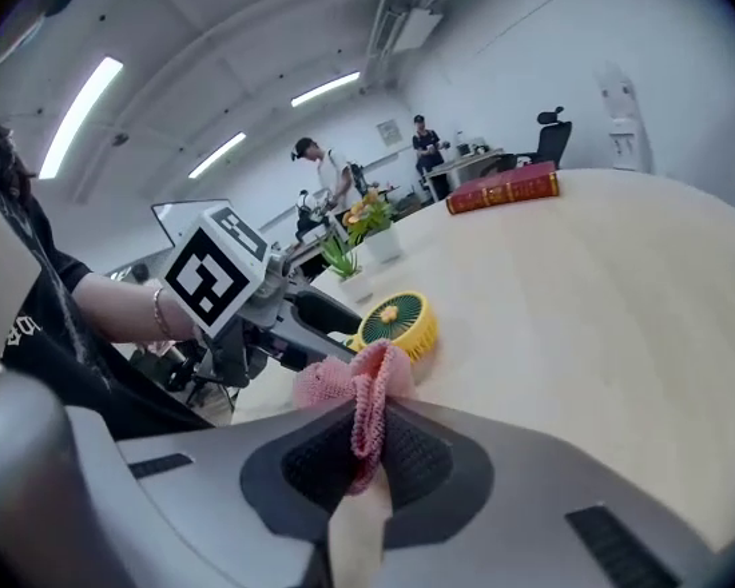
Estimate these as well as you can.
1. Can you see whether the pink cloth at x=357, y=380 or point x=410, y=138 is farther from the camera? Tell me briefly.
Point x=410, y=138 lies farther out.
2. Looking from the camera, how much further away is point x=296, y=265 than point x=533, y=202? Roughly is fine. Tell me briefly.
Estimated 47 in.
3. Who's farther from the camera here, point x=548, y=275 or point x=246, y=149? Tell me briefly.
Point x=246, y=149 is more distant.
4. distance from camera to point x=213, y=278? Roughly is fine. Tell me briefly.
Its depth is about 5 in.
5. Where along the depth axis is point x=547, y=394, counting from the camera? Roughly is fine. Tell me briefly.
I'd estimate 4 in.
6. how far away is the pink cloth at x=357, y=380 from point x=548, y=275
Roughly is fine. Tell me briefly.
Approximately 9 in.
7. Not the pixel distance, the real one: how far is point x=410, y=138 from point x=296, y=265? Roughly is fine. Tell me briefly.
Roughly 180 in.
